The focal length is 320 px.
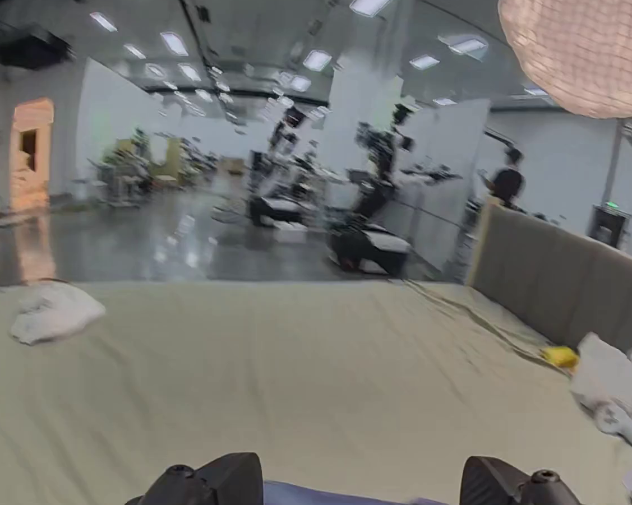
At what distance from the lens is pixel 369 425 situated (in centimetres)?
42.1

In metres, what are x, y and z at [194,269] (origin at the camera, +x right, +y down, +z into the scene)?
(-0.997, 0.104, 2.528)

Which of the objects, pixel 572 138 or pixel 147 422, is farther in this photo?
pixel 572 138

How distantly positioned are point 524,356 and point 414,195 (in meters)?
3.159

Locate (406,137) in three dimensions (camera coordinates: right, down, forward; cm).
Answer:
(68.3, -94.3, 240.1)

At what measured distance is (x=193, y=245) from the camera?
3.154 meters

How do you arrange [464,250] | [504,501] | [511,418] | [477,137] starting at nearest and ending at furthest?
[504,501] → [511,418] → [477,137] → [464,250]

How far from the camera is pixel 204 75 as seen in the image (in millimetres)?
6232

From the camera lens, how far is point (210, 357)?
1.816ft

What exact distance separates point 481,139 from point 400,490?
2.838 meters

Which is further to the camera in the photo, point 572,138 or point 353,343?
point 572,138

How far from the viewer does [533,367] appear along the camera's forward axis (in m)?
0.615

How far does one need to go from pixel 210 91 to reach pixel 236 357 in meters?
7.332

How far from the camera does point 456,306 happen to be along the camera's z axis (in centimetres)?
93.7

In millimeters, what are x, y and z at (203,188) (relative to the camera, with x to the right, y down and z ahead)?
(-2309, -1377, 6365)

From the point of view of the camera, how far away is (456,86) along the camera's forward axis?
21.477 feet

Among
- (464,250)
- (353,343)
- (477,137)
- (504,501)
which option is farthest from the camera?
(464,250)

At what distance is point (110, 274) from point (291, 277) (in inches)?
60.41

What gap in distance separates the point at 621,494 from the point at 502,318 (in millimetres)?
676

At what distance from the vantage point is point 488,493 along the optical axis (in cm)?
6.9

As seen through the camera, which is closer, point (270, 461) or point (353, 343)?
point (270, 461)

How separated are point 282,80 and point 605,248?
284.60 inches

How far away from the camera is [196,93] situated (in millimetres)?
6342
